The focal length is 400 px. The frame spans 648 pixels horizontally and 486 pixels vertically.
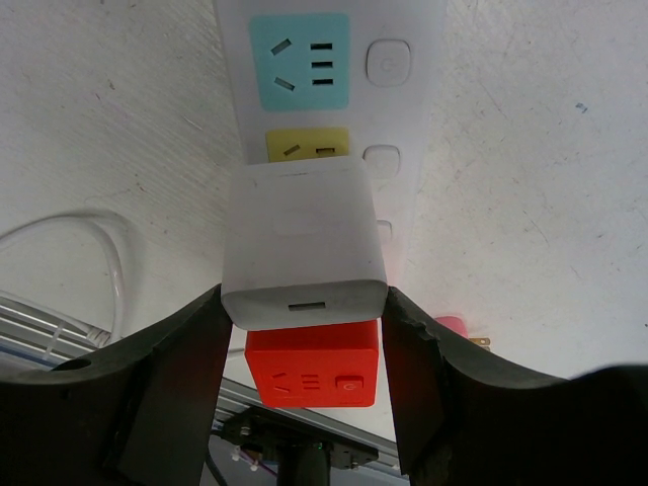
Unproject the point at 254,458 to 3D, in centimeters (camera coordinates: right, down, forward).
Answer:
(-9.1, 27.4, 51.5)

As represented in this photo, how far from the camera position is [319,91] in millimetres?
149

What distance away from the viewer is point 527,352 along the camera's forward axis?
34.2cm

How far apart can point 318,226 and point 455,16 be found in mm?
104

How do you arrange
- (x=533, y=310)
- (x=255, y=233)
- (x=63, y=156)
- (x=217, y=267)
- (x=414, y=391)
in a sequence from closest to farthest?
(x=414, y=391) < (x=255, y=233) < (x=63, y=156) < (x=217, y=267) < (x=533, y=310)

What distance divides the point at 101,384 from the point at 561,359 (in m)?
0.388

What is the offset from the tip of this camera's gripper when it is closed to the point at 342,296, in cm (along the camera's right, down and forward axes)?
(1.2, -0.1, -2.1)

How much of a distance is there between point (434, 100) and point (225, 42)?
9.7 cm

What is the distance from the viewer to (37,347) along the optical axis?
34.3 centimetres

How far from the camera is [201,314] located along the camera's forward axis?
11.1 centimetres

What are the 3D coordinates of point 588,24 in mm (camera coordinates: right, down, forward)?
(107, -91, 159)

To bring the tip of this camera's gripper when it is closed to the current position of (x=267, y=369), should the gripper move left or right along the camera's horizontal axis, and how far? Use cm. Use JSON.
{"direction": "left", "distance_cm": 2.0}

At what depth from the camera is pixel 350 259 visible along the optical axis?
12.6 cm

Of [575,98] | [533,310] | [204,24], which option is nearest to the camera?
[204,24]

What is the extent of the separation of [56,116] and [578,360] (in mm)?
425

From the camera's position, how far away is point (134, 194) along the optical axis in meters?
0.222

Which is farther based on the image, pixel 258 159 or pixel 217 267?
pixel 217 267

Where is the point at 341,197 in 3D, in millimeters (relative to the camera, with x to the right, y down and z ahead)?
(6, -18, 140)

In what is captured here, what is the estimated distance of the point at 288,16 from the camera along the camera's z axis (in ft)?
0.428

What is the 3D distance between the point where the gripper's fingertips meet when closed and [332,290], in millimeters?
26

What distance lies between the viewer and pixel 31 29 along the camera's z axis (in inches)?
6.35

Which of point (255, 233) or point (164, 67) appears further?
point (164, 67)

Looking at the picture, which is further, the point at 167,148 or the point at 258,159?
the point at 167,148

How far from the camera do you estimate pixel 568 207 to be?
22.7 cm

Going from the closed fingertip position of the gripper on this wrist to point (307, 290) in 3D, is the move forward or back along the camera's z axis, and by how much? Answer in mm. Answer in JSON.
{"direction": "back", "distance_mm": 25}

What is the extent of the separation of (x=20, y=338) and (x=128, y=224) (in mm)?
191

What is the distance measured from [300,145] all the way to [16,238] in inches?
7.94
